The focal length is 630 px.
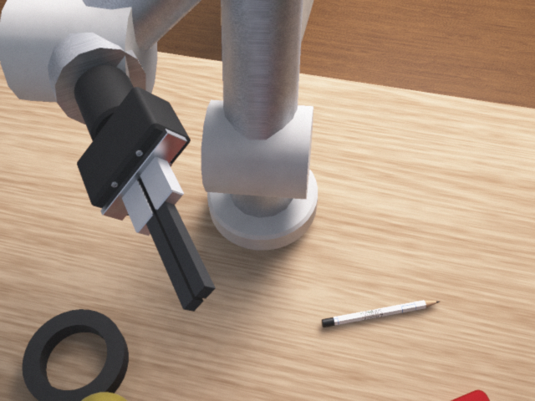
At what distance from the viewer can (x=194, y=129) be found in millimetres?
914

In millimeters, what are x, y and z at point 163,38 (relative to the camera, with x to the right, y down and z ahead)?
(-351, -546, 2112)

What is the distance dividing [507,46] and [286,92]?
162.7cm

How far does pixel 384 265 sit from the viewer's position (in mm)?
786

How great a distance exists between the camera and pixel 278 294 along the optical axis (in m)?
0.769

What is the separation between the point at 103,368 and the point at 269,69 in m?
0.376

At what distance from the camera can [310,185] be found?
813 mm

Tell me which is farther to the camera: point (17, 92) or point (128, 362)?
point (128, 362)

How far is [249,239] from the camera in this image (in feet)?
2.551

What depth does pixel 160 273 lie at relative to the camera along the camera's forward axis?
789 mm

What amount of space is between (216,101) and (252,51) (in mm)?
108

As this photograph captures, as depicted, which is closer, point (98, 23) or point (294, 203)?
point (98, 23)

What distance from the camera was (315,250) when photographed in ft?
2.626

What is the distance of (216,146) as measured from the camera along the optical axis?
27.08 inches

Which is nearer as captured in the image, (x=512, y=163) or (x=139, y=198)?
(x=139, y=198)

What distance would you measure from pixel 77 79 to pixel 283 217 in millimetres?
324

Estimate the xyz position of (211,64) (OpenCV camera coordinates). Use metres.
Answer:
(-0.087, -0.213, 0.984)
